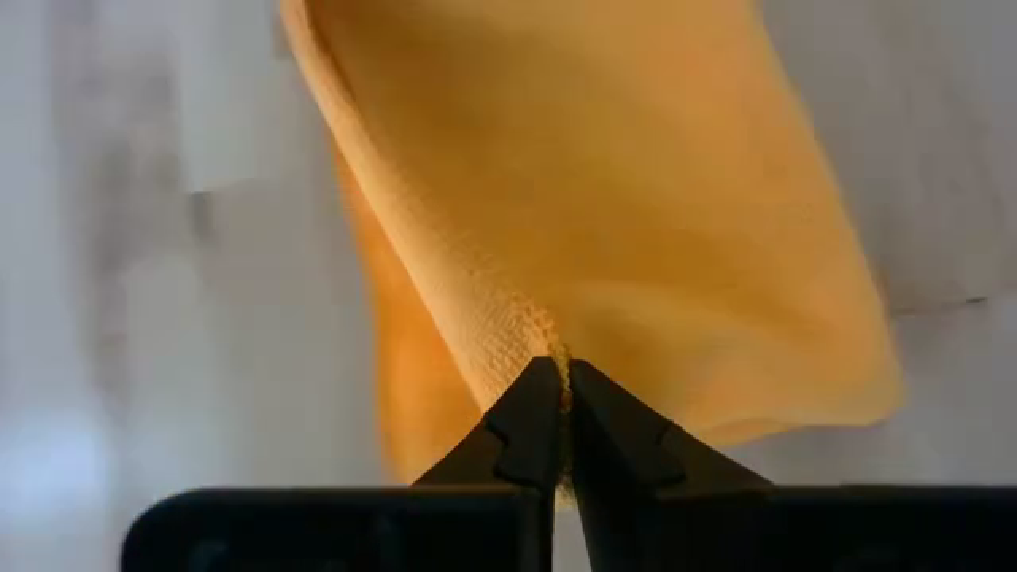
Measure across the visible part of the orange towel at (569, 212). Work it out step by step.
Actual size ~ 15.1 cm
Edge pixels: (361, 245), (828, 172)
Size in the image = sqrt((828 - 361)**2 + (245 - 172)**2) = 473 px
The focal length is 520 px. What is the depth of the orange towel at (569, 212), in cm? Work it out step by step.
Depth = focal length * actual size / size in the image = 520 * 15.1 / 473 = 16.6 cm
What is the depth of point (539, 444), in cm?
6.8
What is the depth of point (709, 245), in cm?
15.4
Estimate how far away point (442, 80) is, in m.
0.169
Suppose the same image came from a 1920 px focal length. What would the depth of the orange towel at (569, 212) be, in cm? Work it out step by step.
Depth = focal length * actual size / size in the image = 1920 * 15.1 / 473 = 61.3 cm
